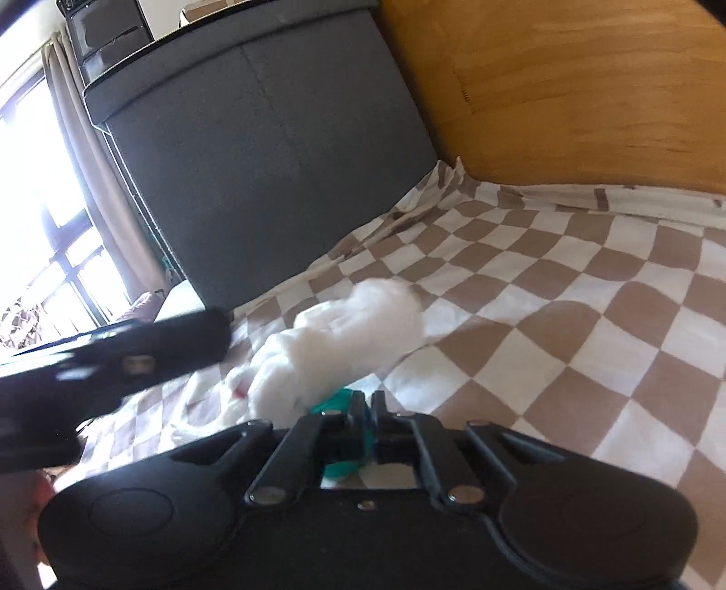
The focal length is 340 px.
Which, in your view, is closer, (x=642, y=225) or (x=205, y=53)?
(x=642, y=225)

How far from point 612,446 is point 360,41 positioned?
45.4cm

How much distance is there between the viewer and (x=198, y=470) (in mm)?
59

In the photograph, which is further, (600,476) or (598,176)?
(598,176)

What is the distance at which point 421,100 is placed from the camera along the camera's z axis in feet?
1.241

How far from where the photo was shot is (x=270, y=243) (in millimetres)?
356

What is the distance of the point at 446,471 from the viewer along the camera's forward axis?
6.4 centimetres

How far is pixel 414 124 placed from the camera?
0.378 metres

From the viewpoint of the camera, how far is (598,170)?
0.234 m

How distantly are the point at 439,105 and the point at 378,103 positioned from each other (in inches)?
3.07

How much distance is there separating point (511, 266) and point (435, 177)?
0.688 feet

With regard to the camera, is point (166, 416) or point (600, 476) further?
point (166, 416)

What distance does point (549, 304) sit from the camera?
18.6 centimetres

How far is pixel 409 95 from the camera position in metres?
0.362

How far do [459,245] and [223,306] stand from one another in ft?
0.857

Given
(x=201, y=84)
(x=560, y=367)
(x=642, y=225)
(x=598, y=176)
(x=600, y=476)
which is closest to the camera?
(x=600, y=476)

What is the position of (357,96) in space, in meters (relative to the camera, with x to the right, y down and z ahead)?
(-0.016, -0.258, 0.339)

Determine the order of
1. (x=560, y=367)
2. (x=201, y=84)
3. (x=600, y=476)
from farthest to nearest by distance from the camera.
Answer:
1. (x=201, y=84)
2. (x=560, y=367)
3. (x=600, y=476)

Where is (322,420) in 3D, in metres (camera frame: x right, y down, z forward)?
(-0.014, 0.031, 0.096)

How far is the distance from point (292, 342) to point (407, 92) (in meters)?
0.376

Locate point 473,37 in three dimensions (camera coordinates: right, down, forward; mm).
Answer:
(105, -283, 247)

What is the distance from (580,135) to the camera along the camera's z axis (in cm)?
22.9

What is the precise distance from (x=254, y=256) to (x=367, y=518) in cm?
34.3
